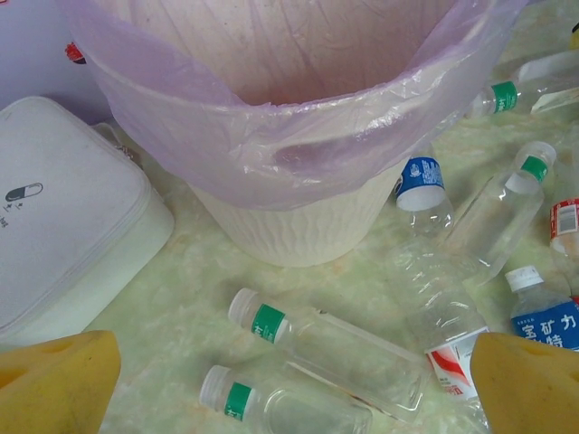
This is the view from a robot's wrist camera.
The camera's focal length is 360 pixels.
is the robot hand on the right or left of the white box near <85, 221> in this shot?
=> Right.
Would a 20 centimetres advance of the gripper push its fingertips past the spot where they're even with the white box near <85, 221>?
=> No.
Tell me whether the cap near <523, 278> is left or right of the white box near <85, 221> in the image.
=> Right.
